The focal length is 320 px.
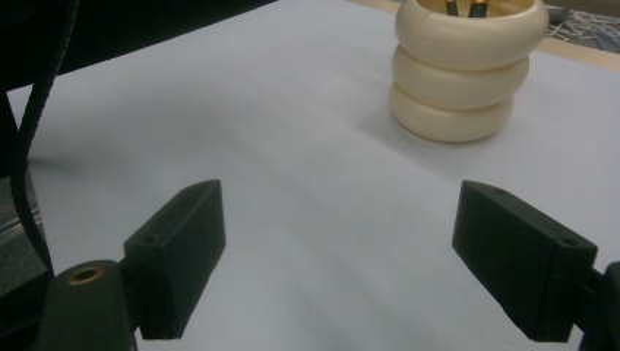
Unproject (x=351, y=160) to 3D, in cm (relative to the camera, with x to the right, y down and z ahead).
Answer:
(3.5, -1.3, 26.2)

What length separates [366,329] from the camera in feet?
0.555

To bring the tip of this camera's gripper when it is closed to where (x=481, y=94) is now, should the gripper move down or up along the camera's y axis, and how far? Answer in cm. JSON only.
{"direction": "up", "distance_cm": 6.5}

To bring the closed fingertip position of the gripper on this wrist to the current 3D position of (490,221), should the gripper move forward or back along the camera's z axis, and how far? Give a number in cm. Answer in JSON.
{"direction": "back", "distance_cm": 2.9}

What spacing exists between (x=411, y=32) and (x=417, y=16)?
0.011 m

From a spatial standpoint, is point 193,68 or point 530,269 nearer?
point 530,269

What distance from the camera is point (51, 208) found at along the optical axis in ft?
0.820

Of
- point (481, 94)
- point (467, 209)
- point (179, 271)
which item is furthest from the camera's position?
point (481, 94)

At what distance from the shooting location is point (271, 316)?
0.178 meters

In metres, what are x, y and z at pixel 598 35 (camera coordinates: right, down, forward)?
(1.538, -0.743, 1.684)

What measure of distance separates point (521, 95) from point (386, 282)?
0.808 feet

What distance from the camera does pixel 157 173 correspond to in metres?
0.269

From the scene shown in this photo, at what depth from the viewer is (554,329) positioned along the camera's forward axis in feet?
0.229

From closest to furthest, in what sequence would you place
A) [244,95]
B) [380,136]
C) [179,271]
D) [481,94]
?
[179,271], [481,94], [380,136], [244,95]

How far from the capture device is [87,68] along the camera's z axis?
0.424 meters

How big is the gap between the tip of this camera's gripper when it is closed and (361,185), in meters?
0.134

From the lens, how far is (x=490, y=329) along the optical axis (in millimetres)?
164

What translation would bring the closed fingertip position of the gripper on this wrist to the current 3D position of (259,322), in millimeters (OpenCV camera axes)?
(-37, 75, 64)

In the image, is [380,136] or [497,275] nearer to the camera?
[497,275]

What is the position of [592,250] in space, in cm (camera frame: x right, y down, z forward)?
(5.7, 1.5, 6.4)

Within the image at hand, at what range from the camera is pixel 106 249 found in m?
0.219

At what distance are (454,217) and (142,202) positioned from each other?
0.756 ft

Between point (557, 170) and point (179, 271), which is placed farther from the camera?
point (557, 170)

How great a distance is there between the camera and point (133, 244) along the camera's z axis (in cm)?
6.4

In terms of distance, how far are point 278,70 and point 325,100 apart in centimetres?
8.9

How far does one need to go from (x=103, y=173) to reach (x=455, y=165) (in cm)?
29.4

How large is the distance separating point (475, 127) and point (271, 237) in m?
0.179
